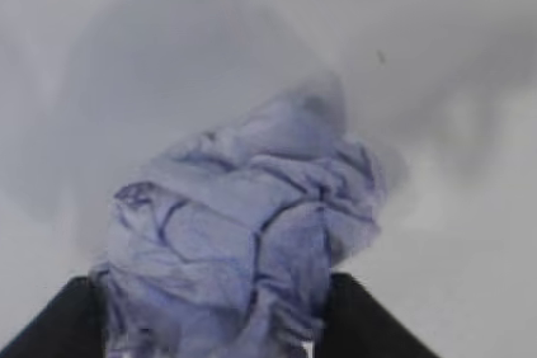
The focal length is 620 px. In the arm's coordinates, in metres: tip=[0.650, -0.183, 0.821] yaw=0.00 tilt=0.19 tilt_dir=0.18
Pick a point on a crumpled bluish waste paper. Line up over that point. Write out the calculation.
Crumpled bluish waste paper: pixel (235, 244)
Going straight down, the gripper lands at: (205, 293)
Offset right in the picture ≈ 0.003 m
Offset up in the picture ≈ 0.016 m
Picture right, in the arm's axes = (cos(yaw), sin(yaw)) = (cos(0.00), sin(0.00)) = (1.000, 0.000)
Picture up, in the arm's axes = (-sin(yaw), cos(yaw)) = (0.000, 1.000)
Move = offset right * picture right + offset up * picture up = 0.003 * (1.000, 0.000) + 0.016 * (0.000, 1.000) = (0.003, 0.016) m
Goal = tip + move = (0.650, -0.183) + (0.003, 0.016) = (0.653, -0.167) m
Distance to move = sqrt(0.003^2 + 0.016^2) = 0.016 m
Already lined up (within 0.02 m)? 0.016 < 0.02, so yes
